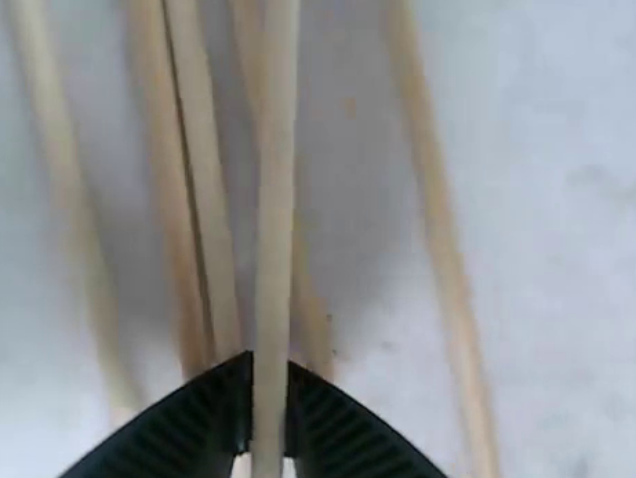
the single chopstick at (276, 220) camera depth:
132 mm
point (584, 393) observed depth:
161 mm
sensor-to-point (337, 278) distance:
144 mm
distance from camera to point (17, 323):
135 mm
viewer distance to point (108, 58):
129 mm
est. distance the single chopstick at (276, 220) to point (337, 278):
23 mm
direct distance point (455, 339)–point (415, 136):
50 mm
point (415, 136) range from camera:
141 mm
